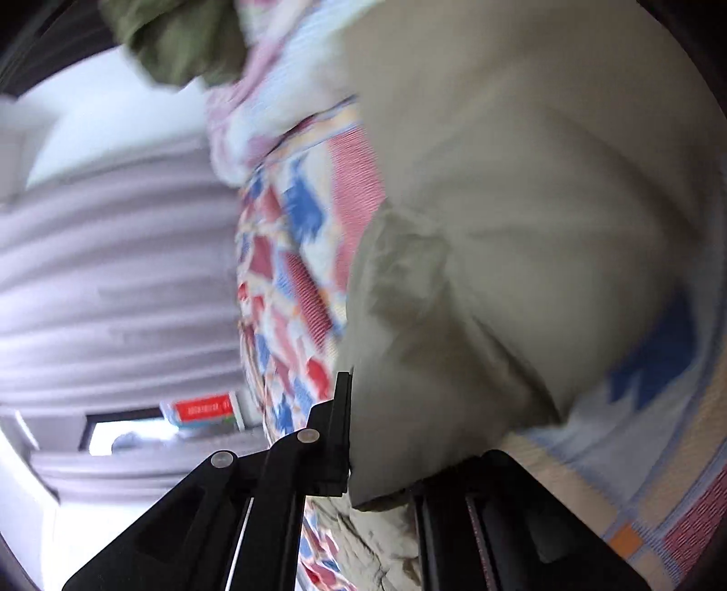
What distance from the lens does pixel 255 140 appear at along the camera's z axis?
0.391 m

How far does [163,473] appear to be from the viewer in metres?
1.103

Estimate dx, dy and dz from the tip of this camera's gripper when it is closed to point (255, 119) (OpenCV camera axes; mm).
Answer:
(-155, -329, 206)

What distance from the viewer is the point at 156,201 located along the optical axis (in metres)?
0.762

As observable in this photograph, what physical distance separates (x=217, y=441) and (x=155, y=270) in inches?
38.53

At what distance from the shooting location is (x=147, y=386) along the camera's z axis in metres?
0.912

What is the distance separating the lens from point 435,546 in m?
0.040

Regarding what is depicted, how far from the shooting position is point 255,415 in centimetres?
137.4

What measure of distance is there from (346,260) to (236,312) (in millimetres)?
882

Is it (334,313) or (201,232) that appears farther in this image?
(201,232)

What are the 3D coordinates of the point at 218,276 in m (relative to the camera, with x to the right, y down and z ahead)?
(-0.515, -0.131, 0.957)

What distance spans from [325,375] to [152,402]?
106.3 cm

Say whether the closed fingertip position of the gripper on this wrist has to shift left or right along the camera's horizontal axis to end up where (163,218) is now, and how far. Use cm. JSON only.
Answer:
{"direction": "left", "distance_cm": 69.2}

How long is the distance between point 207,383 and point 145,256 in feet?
1.893

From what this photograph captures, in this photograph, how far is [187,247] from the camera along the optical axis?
2.860 ft

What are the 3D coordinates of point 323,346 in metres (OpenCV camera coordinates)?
(-0.042, 0.045, 0.361)

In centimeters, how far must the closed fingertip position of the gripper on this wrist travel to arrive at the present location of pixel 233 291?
99.2

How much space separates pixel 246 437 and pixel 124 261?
107.7 cm

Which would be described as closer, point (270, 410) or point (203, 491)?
point (203, 491)

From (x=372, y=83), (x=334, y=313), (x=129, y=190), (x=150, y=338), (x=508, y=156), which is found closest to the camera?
(x=508, y=156)

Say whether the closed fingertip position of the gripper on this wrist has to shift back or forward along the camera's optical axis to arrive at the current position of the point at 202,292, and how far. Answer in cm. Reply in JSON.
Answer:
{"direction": "forward", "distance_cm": 81.2}

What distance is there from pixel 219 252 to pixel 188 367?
48.2 cm

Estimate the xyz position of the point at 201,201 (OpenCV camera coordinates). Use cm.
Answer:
(-56.1, -39.8, 84.9)

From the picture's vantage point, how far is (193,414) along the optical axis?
4.285ft

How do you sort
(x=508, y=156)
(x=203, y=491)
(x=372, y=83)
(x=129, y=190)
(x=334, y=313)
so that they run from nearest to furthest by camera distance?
1. (x=203, y=491)
2. (x=508, y=156)
3. (x=372, y=83)
4. (x=334, y=313)
5. (x=129, y=190)

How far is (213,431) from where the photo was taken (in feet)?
4.489

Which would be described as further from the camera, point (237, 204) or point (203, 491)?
point (237, 204)
